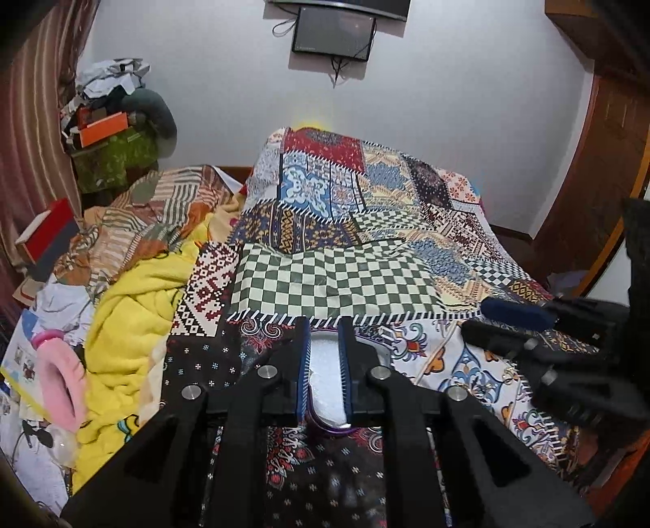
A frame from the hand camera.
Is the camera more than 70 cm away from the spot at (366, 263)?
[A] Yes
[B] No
B
